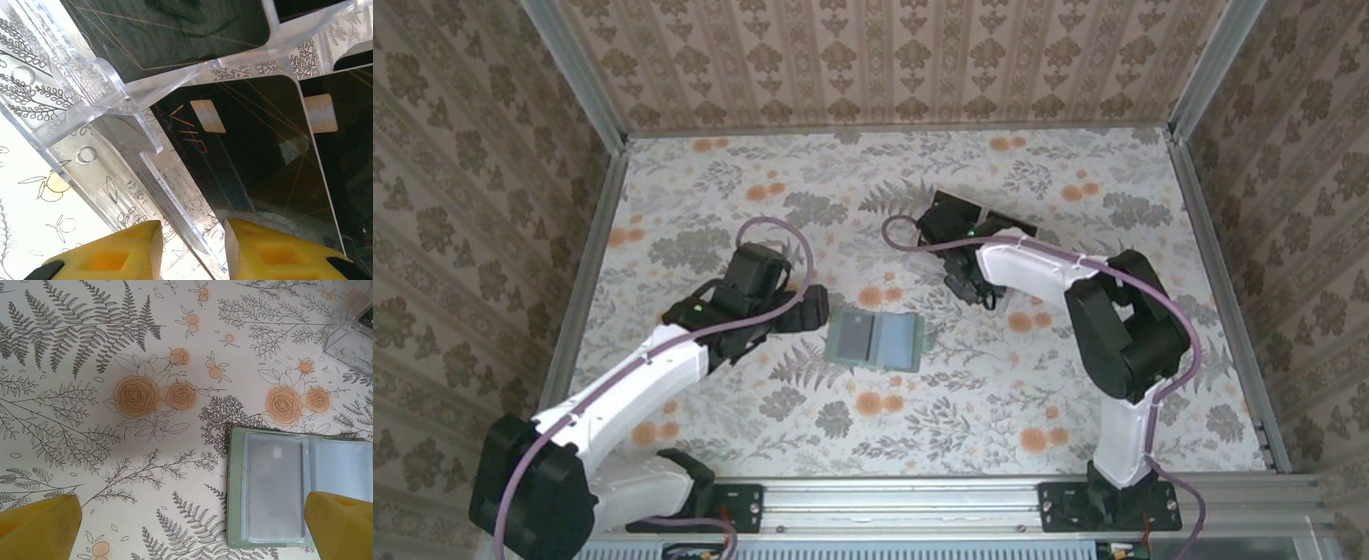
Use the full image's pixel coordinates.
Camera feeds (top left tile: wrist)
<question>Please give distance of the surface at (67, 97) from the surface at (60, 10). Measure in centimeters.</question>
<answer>Around 3.1 cm</answer>
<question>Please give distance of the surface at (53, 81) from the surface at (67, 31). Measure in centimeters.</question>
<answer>Around 1.9 cm</answer>
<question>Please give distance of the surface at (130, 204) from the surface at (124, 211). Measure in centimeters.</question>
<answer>Around 0.4 cm</answer>
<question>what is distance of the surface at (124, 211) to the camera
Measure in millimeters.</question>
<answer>Around 120 mm</answer>
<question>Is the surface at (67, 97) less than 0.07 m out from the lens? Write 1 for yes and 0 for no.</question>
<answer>0</answer>
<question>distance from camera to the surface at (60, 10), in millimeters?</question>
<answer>Around 89 mm</answer>
